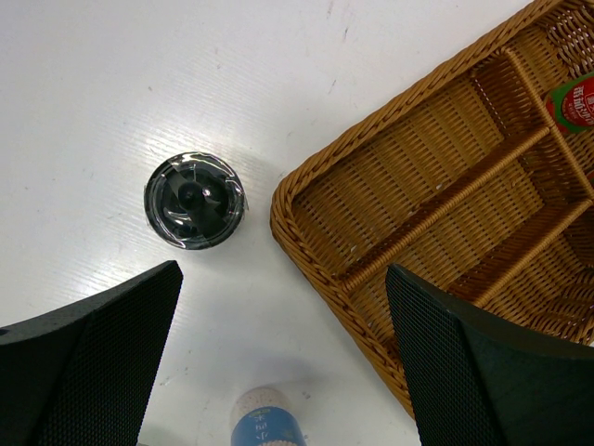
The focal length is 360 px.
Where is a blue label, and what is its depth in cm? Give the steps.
Pixel: (264, 425)
Endpoints: (236, 426), (298, 426)
Apparent size = 298 - 236 = 62 px
Real size ≈ 5.0 cm
Depth = focal length * real size / apparent size = 360 * 5.0 / 62 = 29.0 cm
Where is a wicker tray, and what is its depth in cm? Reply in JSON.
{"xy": [514, 199], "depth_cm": 38.1}
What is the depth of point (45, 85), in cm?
30.4
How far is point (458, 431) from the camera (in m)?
0.083
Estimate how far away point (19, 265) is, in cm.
30.0
